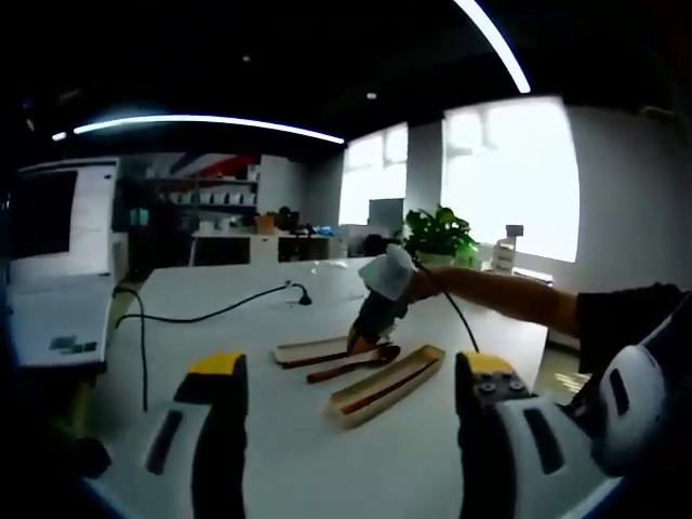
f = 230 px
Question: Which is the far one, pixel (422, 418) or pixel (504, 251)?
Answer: Pixel (504, 251)

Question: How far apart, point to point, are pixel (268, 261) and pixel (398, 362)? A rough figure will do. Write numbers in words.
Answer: Nine feet

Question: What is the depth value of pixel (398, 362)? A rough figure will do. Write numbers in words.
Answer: One foot

